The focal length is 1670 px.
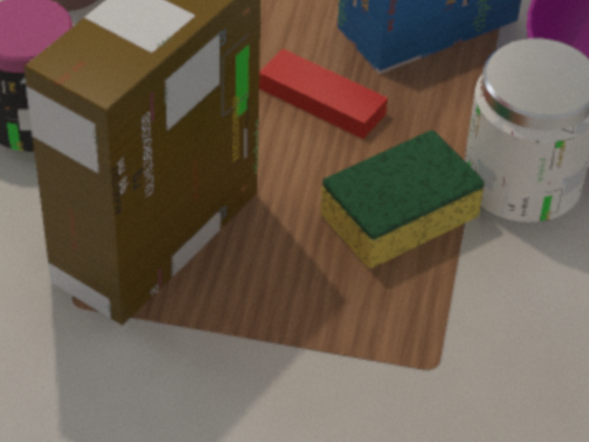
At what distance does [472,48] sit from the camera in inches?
51.91

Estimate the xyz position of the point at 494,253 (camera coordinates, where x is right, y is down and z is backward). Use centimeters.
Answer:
(14.0, 2.3, -117.6)

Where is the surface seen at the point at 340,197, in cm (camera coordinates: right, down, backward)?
(3.2, -1.7, -115.7)

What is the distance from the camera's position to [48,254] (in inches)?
44.15

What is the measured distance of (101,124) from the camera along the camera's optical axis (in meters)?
0.98

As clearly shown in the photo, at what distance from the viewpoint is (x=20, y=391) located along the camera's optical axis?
1.08 metres

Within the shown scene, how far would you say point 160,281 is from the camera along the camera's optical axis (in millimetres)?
1138

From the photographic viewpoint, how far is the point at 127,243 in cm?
107.1

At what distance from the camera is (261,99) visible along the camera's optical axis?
1.27 metres

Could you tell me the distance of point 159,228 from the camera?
1099 millimetres

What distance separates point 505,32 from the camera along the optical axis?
1.33 metres
